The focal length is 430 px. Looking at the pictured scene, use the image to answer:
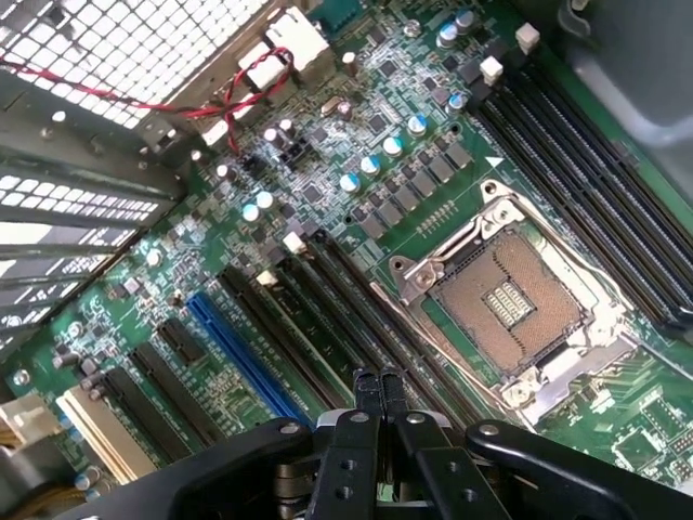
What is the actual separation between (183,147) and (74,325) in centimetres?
11.0

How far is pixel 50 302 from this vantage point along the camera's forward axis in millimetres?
211

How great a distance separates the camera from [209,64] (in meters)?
0.17

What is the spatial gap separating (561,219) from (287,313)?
0.444 ft

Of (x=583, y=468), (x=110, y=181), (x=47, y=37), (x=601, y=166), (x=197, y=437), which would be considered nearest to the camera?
(x=583, y=468)

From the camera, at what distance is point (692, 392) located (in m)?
0.20

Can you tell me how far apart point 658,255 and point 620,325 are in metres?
0.04

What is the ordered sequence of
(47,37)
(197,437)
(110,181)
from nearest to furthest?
(47,37)
(110,181)
(197,437)

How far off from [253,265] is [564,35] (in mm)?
177

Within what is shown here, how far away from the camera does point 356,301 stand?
20.6 cm

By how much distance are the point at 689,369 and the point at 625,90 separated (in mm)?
130

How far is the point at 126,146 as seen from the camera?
183 millimetres

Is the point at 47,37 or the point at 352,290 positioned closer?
the point at 47,37

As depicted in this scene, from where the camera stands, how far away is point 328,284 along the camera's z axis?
0.20 metres

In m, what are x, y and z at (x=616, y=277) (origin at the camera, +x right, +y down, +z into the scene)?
(0.124, 0.006, 0.193)

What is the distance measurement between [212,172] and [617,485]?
20.0 cm

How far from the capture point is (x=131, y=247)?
220 millimetres

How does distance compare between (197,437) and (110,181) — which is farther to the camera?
(197,437)

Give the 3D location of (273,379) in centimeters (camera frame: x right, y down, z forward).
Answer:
(-3.6, 5.7, 21.1)

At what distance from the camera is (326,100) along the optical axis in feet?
0.68

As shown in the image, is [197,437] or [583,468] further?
[197,437]

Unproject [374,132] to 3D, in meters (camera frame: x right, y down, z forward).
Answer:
(0.014, -0.064, 0.205)

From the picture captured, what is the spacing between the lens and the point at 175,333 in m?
0.21
